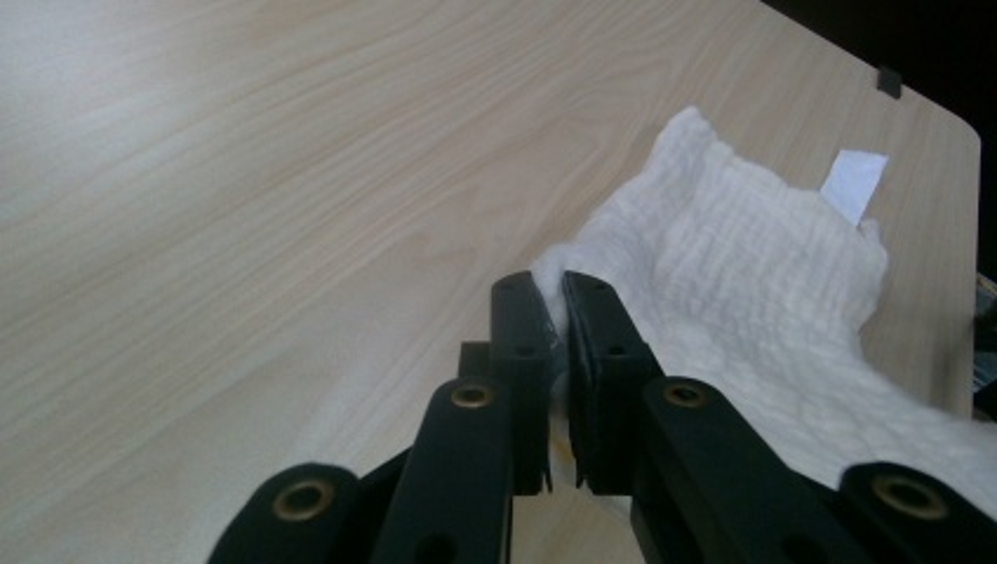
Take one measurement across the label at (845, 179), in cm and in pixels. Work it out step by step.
Real size ≈ 3.2 cm
Opposite edges: (830, 172), (873, 192)
Apparent size = √((873 - 830)² + (192 - 172)²) = 47 px
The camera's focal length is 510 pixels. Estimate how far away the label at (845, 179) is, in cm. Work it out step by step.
Distance from the camera = focal length × real size / apparent size = 510 × 3.2 / 47 = 34.7 cm
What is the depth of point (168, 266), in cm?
18.8
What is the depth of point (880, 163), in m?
0.36
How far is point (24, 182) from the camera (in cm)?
19.2
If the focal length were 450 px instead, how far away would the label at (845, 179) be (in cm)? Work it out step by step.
Distance from the camera = focal length × real size / apparent size = 450 × 3.2 / 47 = 30.6 cm
